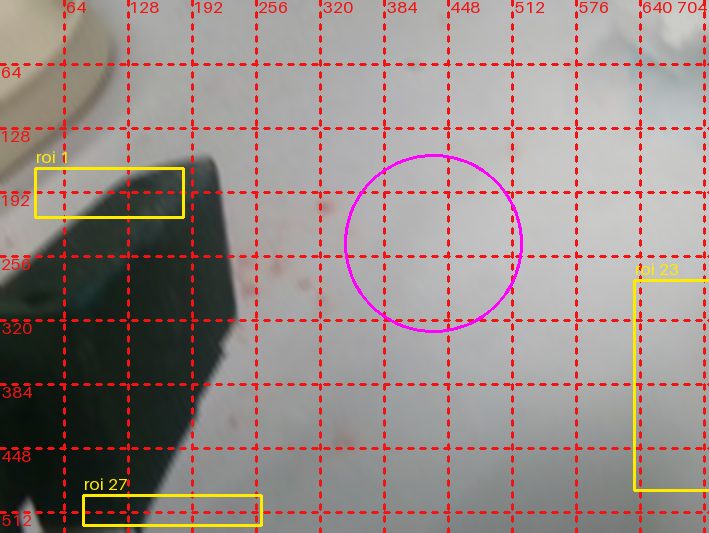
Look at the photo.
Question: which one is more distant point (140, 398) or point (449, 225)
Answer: point (449, 225)

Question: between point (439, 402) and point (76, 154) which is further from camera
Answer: point (76, 154)

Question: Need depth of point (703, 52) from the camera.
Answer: 163 mm

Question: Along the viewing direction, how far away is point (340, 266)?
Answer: 166 mm

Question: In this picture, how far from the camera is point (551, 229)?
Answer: 152 mm

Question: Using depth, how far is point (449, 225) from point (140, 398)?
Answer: 92 mm

